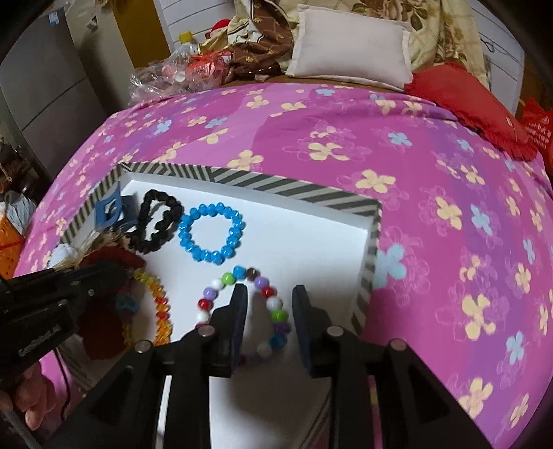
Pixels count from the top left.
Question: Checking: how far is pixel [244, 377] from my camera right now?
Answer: about 116 millimeters

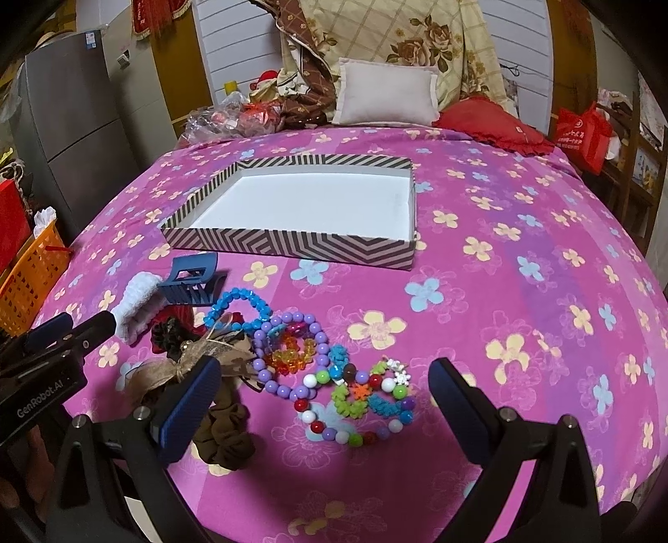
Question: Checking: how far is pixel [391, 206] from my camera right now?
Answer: about 327 millimeters

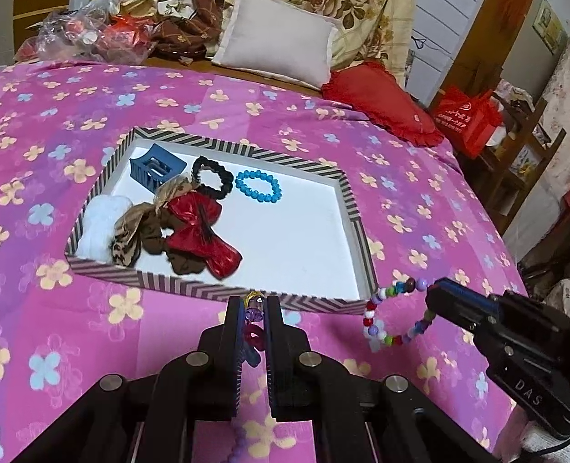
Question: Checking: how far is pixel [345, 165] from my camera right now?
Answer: about 526 millimeters

